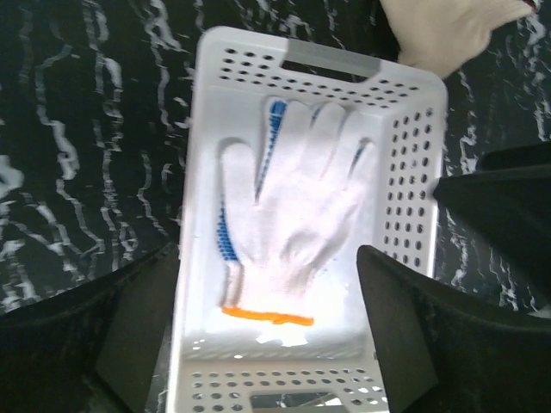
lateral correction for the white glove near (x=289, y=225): right
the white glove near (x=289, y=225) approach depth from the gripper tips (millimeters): 117
